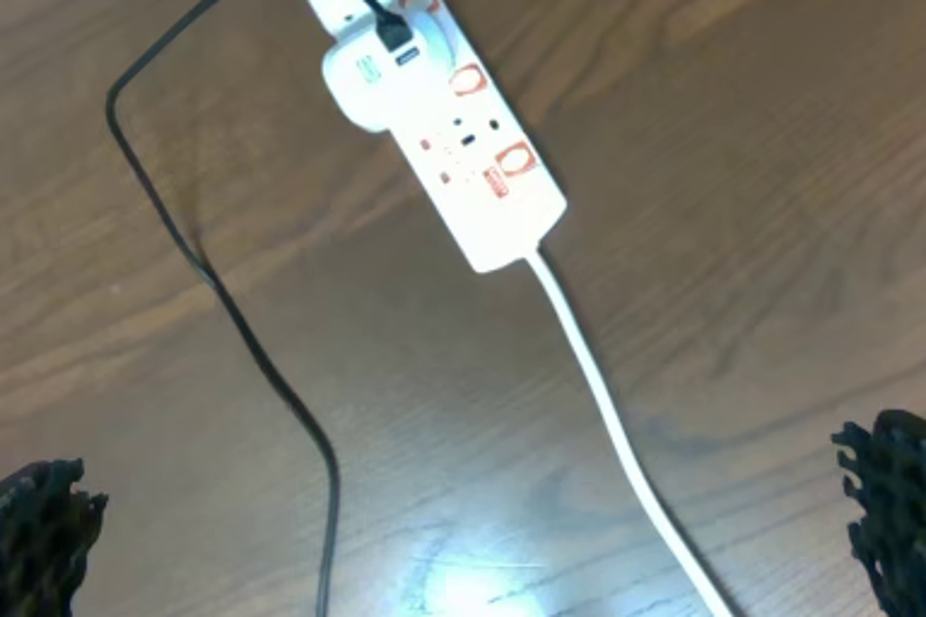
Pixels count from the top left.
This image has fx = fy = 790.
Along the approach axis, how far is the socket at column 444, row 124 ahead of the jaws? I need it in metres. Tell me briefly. About 0.354 metres.
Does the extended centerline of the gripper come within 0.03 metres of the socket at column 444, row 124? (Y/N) N
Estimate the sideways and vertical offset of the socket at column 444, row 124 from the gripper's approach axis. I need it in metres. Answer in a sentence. It's 0.001 metres to the right and 0.066 metres down in the gripper's frame.
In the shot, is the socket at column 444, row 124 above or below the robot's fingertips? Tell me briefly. The socket at column 444, row 124 appears above the robot's fingertips in the shot.
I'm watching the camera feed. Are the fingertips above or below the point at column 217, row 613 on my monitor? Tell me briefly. In the picture, the fingertips are above the point at column 217, row 613.
